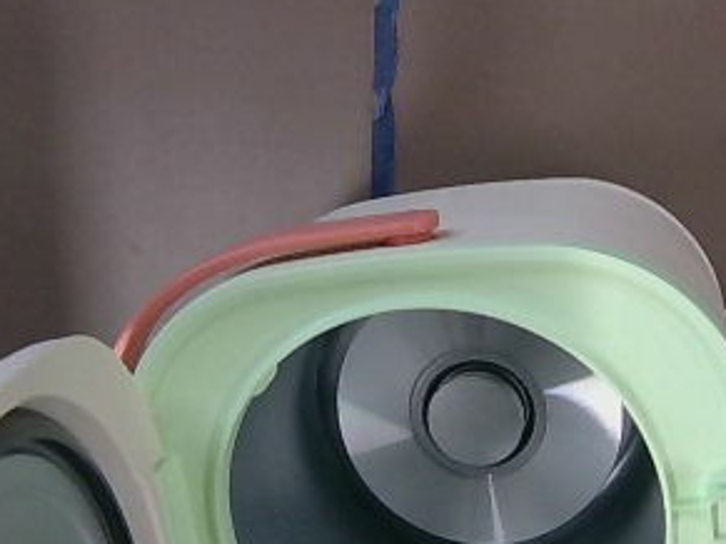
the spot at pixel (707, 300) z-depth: 0.337 metres.
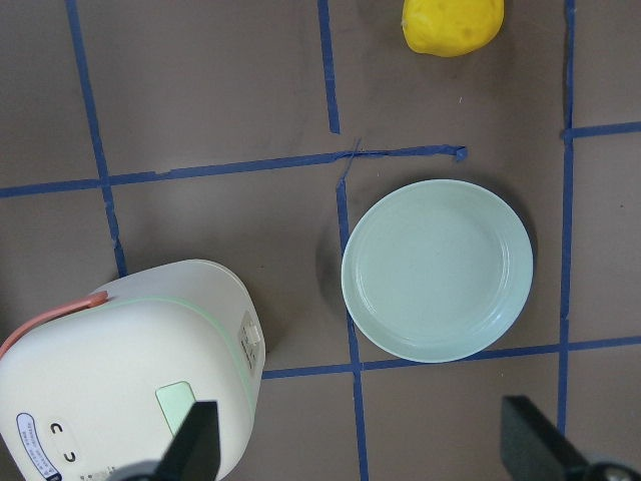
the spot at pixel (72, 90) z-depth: 0.462 metres.
